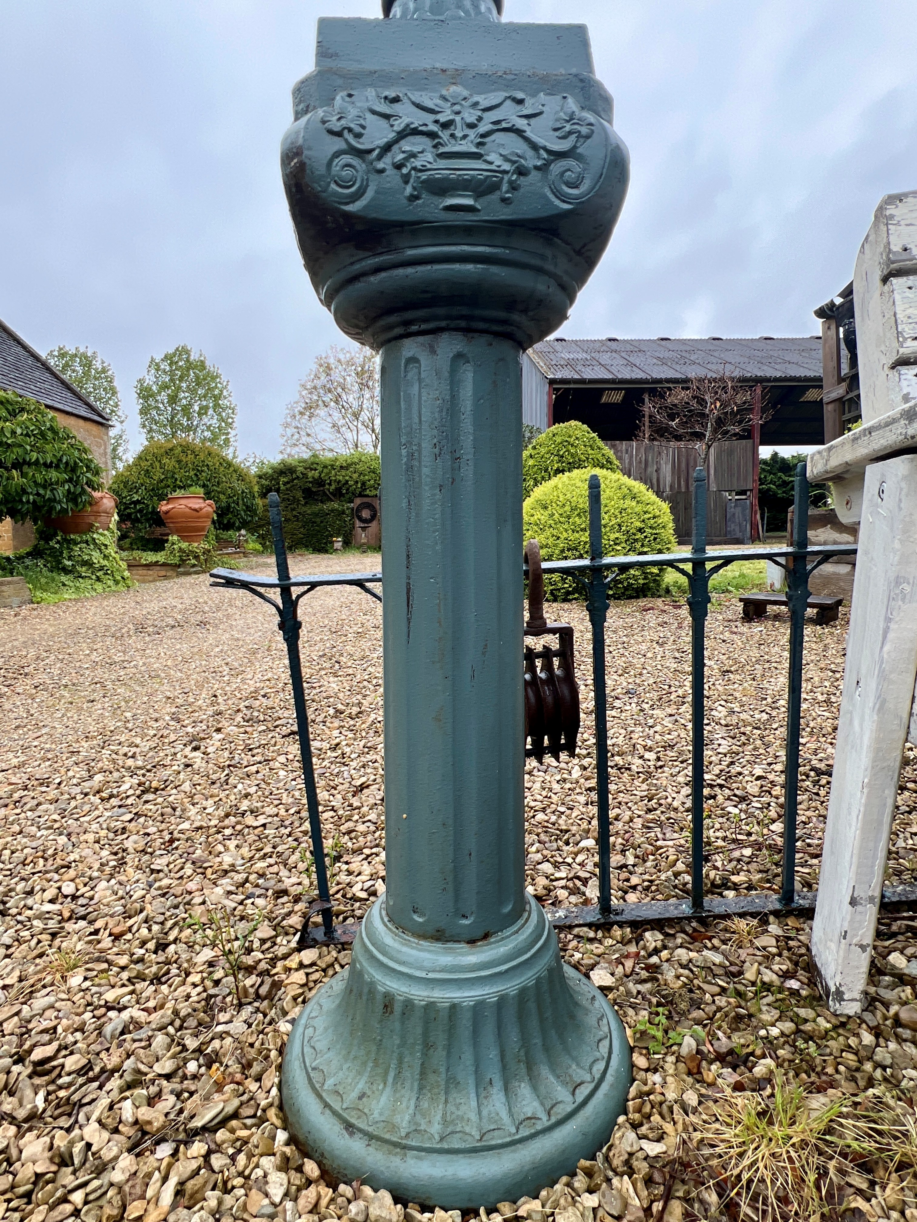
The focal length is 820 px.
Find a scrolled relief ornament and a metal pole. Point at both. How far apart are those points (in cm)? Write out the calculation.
Scrolled relief ornament: at (460, 148), depth ~ 91.5 cm
Metal pole: at (301, 712), depth ~ 142.6 cm
Offset in the image plane ~ 74.5 cm
Depth offset = 142.6 - 91.5 = 51.1 cm
Straight-line distance = sqrt(offset in the image plane**2 + depth offset**2) = sqrt(74.5**2 + 51.1**2) = 90.3 cm
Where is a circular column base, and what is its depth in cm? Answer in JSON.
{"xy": [456, 1066], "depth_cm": 106.7}
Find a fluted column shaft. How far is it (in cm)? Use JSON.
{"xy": [455, 634], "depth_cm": 104.1}
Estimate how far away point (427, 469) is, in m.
1.019
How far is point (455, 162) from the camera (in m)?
0.919
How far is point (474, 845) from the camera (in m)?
1.083
